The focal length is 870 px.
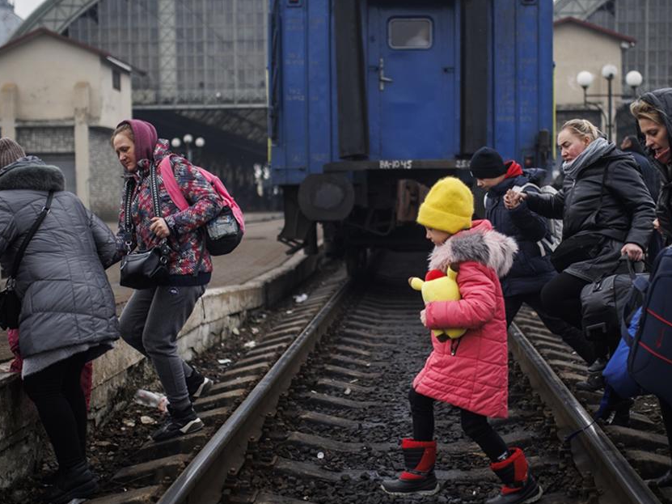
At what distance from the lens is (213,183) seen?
4916 mm

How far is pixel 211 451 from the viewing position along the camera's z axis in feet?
13.0

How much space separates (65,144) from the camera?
115 ft

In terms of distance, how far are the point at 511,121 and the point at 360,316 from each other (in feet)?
8.54

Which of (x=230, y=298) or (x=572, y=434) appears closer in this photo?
(x=572, y=434)

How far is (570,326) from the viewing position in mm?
5527

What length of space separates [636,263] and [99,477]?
2.91 m

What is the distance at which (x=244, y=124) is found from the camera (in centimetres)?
4569

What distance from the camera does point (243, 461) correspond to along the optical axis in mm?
4156

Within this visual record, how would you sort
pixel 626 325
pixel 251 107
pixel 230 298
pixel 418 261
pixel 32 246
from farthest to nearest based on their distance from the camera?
1. pixel 251 107
2. pixel 418 261
3. pixel 230 298
4. pixel 32 246
5. pixel 626 325

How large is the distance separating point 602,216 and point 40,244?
2804 millimetres

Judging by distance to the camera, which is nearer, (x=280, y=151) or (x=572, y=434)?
(x=572, y=434)

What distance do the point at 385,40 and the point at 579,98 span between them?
2632 centimetres

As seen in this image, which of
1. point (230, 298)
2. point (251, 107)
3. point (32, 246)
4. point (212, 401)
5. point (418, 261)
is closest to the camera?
point (32, 246)

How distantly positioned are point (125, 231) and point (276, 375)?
1379 millimetres

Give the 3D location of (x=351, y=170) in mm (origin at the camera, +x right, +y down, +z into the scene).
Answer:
(163, -854, 9093)

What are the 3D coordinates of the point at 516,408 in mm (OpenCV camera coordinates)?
(1089, 949, 5184)

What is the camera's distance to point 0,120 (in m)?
34.6

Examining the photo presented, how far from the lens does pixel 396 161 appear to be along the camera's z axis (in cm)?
899

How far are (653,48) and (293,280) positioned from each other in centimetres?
3559

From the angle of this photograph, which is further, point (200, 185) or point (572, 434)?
point (200, 185)

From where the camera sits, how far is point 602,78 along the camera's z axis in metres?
33.5

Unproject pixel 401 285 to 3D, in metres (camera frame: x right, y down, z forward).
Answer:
(0.92, 0.48, 12.12)
